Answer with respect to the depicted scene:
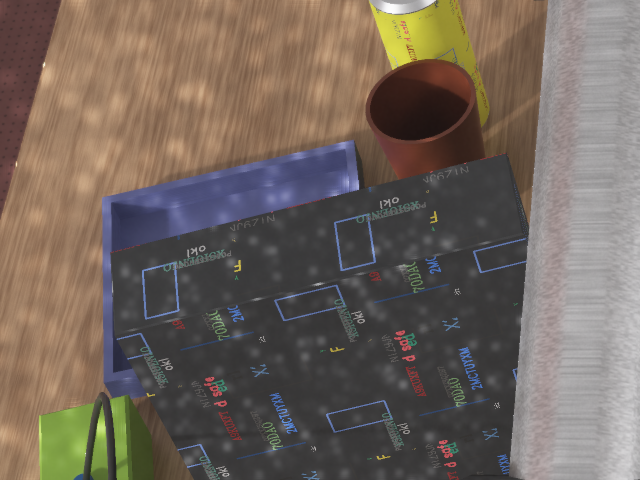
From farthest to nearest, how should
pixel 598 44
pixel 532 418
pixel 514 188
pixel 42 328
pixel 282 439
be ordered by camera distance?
pixel 42 328, pixel 282 439, pixel 514 188, pixel 598 44, pixel 532 418

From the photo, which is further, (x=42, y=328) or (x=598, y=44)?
(x=42, y=328)

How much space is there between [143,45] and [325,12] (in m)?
0.135

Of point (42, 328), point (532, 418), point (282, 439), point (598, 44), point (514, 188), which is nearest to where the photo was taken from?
point (532, 418)

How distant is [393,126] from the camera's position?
1438 mm

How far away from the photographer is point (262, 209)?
4.954 ft

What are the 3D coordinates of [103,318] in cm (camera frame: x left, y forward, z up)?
(13.9, 146.1, -5.0)

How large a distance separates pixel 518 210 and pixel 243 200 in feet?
1.507

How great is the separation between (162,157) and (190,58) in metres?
0.091

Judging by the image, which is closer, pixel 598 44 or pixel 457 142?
pixel 598 44

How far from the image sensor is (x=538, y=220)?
939 millimetres

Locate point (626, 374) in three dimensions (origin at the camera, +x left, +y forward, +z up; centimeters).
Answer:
(-12.0, 89.1, -5.2)

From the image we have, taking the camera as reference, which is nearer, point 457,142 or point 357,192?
point 357,192

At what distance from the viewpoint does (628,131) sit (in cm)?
93.6

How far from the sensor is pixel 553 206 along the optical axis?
932 mm

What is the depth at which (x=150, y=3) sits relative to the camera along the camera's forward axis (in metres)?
1.668

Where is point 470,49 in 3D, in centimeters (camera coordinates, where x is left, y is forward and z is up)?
(-9.7, 146.4, 12.2)

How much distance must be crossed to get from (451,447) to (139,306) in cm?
19.7

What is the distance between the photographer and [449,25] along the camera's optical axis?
142.9 cm

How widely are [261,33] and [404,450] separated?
50.2 cm

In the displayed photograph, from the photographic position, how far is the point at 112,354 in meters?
1.440

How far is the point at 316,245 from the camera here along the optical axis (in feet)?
3.615

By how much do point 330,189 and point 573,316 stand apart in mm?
613
